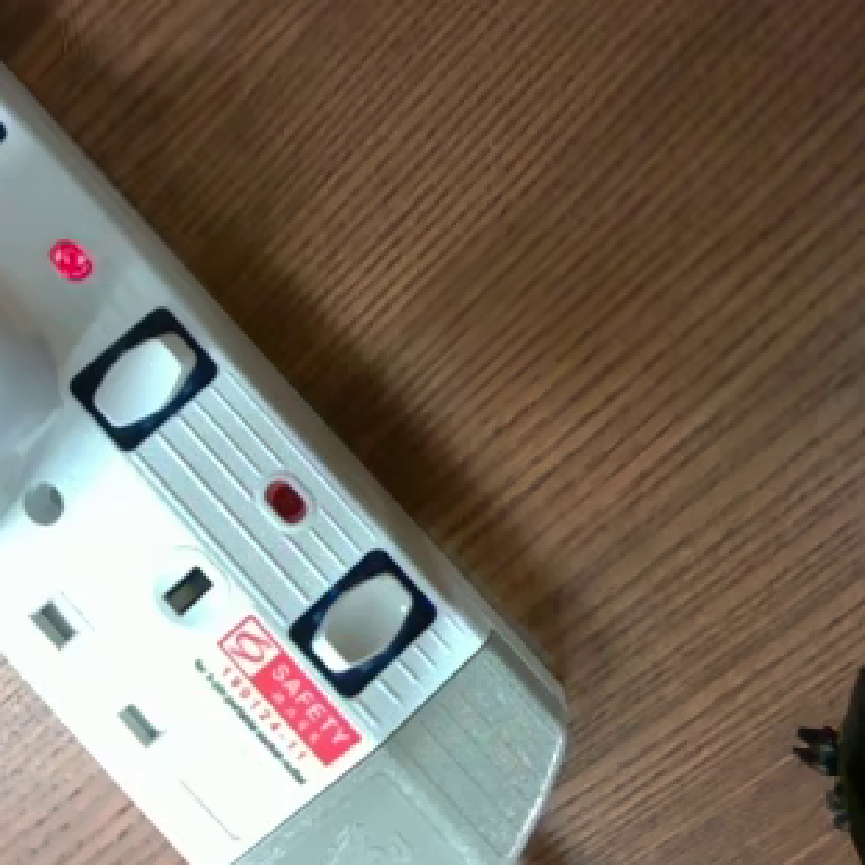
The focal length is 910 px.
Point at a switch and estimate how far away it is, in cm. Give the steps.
Location: (148, 376)
Edges: (104, 419), (183, 340)
Span in pixels = sqrt((183 - 104)^2 + (419 - 340)^2) = 112 px
True span ≈ 1.8 cm
Depth = focal length * true span / span in pixels = 910 * 1.8 / 112 = 14.6 cm
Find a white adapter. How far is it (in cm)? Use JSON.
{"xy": [31, 443], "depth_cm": 13.8}
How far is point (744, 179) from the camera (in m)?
0.153
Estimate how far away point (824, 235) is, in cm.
15.2
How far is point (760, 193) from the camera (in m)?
0.153
